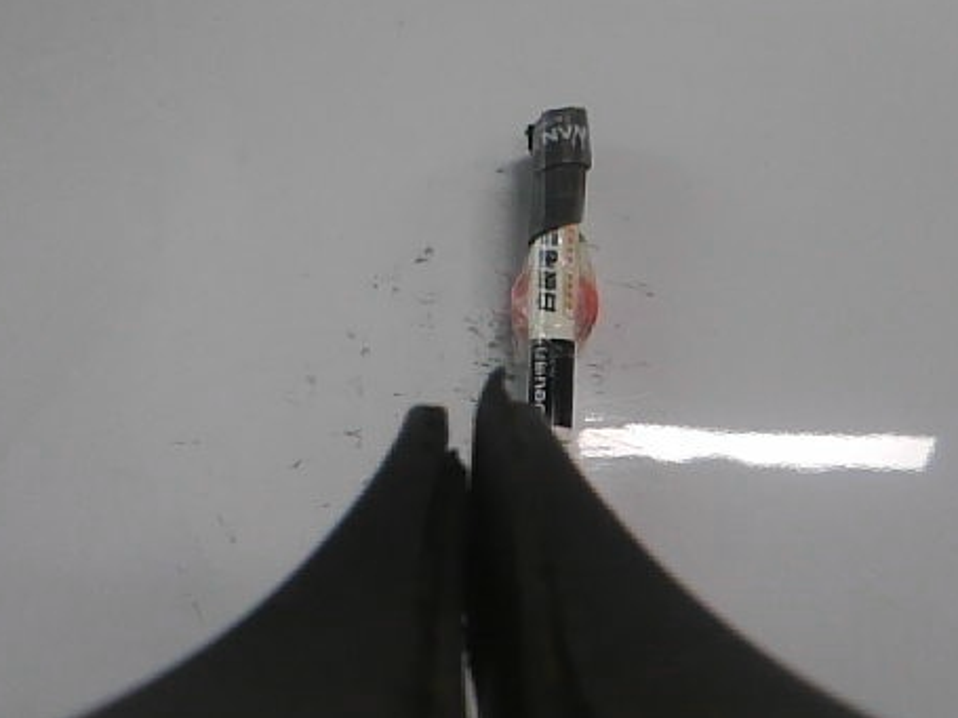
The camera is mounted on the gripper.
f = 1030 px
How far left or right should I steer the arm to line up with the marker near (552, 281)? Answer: Right: 1.1 inches.
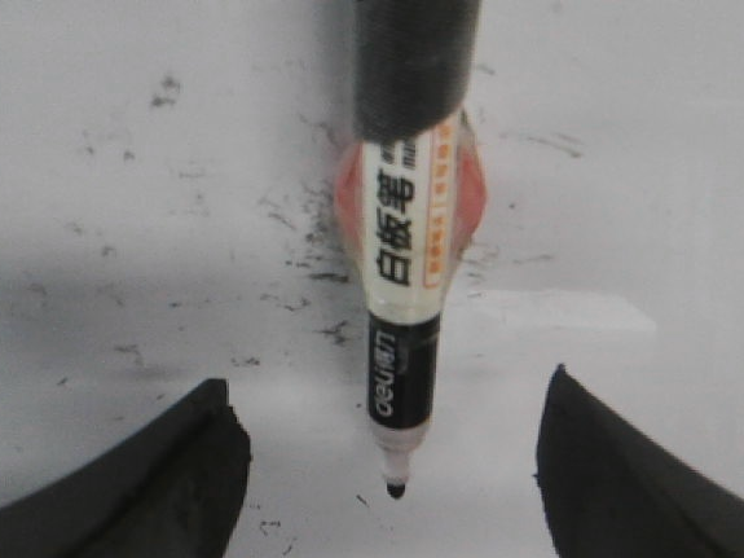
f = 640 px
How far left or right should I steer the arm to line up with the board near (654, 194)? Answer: Right: 2.1 inches.
